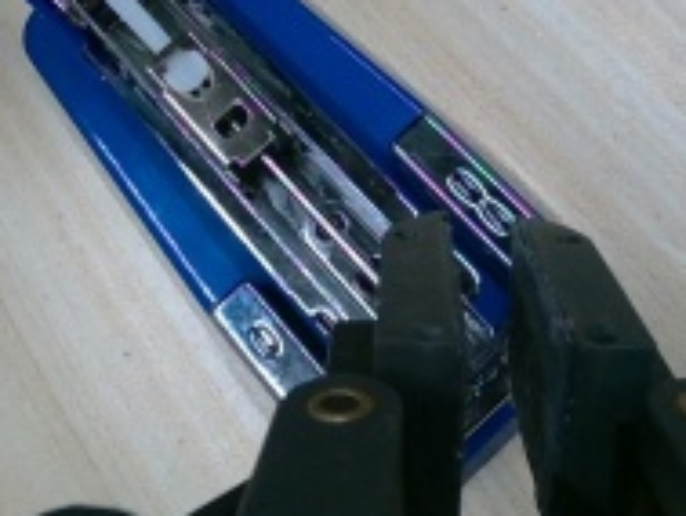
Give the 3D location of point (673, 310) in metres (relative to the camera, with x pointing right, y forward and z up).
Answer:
(0.059, 0.136, -0.009)

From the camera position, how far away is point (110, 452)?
159 millimetres

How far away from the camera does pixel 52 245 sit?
0.570 ft

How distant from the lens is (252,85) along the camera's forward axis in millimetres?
145

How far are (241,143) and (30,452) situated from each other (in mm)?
76

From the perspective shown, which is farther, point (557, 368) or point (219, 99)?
point (219, 99)

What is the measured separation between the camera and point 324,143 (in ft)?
0.473

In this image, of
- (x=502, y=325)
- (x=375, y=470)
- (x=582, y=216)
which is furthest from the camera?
(x=582, y=216)

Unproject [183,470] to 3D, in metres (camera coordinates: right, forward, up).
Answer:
(-0.030, 0.154, -0.040)

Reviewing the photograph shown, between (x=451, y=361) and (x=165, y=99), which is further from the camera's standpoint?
(x=165, y=99)

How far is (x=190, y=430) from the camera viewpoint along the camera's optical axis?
15.6 centimetres

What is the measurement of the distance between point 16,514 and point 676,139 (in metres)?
0.147

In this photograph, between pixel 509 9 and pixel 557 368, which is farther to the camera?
pixel 509 9

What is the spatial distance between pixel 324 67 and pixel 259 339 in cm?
5.5

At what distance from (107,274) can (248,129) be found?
4.8 centimetres

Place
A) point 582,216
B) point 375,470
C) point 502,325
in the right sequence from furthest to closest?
point 582,216
point 502,325
point 375,470

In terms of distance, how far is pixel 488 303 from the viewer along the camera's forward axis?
4.73 inches

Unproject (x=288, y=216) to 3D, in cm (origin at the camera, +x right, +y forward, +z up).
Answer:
(-0.9, 14.3, 0.8)

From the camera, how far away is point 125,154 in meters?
0.159

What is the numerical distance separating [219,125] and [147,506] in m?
0.073

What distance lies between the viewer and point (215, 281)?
0.146m

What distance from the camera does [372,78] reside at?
15.2cm
